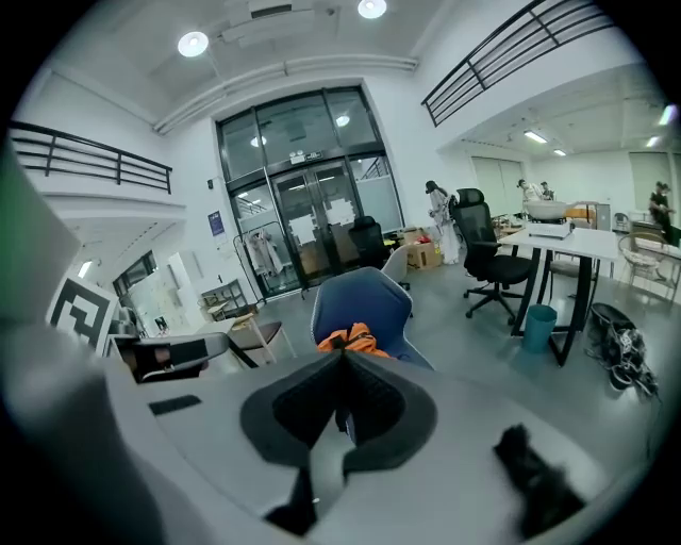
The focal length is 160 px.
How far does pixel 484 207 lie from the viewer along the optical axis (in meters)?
1.265

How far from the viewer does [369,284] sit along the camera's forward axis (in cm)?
70.8

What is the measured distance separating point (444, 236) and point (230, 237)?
13.053ft

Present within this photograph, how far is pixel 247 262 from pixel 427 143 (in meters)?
4.687

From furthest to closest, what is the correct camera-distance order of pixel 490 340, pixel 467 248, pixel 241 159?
pixel 241 159
pixel 467 248
pixel 490 340

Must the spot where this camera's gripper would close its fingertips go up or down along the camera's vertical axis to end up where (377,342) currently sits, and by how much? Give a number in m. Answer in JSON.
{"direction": "down", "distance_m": 0.264}

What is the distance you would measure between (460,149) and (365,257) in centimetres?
385.8

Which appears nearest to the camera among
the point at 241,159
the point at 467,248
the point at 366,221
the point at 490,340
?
the point at 490,340

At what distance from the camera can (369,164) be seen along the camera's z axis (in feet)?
10.234

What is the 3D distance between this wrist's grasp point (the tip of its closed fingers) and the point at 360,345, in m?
0.544

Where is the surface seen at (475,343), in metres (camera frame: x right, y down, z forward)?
(0.995, 0.538, 0.983)

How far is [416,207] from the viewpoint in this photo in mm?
3002

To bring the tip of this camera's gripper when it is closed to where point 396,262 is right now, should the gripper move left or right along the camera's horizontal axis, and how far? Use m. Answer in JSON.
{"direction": "right", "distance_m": 0.377}

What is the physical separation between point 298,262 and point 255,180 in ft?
6.385

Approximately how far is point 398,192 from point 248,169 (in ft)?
10.741

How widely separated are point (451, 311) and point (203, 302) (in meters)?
3.999

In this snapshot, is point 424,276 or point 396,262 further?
point 424,276

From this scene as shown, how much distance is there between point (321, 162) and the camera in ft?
9.625

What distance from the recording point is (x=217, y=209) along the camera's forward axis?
255.7cm

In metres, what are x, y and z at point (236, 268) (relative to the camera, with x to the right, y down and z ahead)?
(-2.178, -0.092, 2.861)

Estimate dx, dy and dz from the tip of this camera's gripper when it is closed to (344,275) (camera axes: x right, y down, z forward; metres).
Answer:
(0.001, -0.045, 0.606)

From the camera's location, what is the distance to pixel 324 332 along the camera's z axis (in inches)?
24.66

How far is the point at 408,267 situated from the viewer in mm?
2959

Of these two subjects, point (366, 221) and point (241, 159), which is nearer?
point (366, 221)

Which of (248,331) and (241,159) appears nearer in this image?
(248,331)

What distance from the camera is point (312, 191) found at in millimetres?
3062

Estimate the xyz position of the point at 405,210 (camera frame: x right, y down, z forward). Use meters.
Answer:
(1.269, -1.332, 3.148)
